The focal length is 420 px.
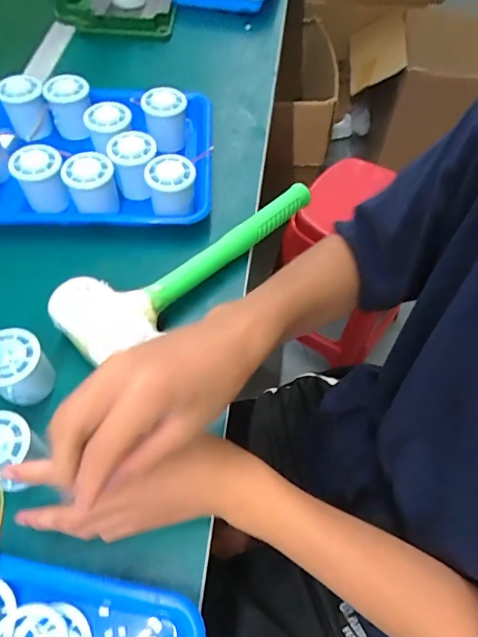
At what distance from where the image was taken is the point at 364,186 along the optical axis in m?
1.089

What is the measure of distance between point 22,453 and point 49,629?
0.433 ft

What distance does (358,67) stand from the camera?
4.418 ft

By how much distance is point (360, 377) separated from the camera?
54.6 centimetres

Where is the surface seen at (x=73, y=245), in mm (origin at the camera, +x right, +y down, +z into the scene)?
(-202, -83, 524)

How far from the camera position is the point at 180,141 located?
1.988 ft

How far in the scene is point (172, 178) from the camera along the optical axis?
497 millimetres

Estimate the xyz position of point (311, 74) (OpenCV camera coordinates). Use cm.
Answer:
(23.0, -76.7, 148.6)

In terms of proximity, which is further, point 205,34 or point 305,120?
point 305,120

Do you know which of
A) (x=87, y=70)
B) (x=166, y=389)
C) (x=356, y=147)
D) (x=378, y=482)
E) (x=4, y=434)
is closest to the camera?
(x=166, y=389)

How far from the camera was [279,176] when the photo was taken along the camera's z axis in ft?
4.390

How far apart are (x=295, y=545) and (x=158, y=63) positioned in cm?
78.2

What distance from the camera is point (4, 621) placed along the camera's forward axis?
28.0 cm

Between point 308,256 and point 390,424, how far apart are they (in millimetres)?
176

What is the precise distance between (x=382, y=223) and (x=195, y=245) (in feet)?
0.856

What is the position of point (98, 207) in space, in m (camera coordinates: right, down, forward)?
(-0.171, -0.129, 0.528)

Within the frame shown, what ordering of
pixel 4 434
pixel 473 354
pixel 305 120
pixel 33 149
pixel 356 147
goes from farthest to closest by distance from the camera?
pixel 356 147, pixel 305 120, pixel 33 149, pixel 4 434, pixel 473 354

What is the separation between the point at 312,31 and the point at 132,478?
1584 millimetres

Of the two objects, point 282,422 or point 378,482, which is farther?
point 282,422

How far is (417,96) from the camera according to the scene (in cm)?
141.1

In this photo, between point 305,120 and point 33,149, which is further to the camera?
point 305,120

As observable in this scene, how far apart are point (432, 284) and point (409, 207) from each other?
6.5 cm

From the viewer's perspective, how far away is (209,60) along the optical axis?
0.734 metres
